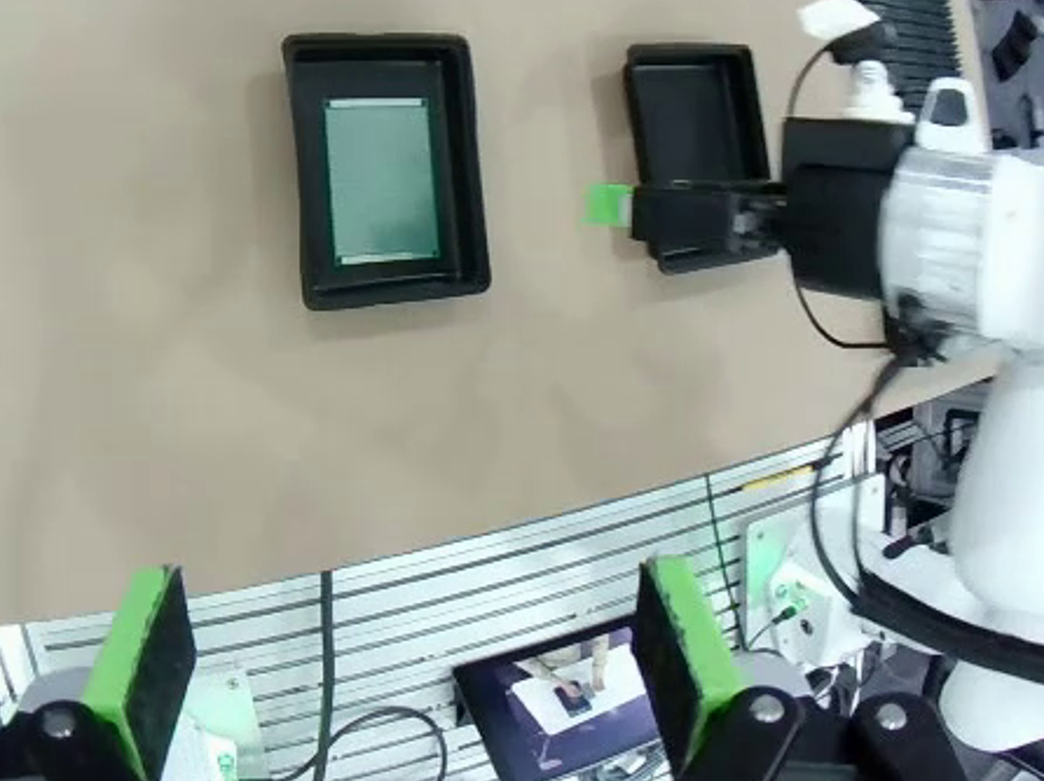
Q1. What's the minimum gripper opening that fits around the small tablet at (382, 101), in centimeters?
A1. That'd be about 12.9 cm.

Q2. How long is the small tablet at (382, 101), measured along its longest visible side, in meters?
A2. Roughly 0.188 m at its longest.

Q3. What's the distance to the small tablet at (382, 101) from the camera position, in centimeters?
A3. About 60.2 cm from the camera.

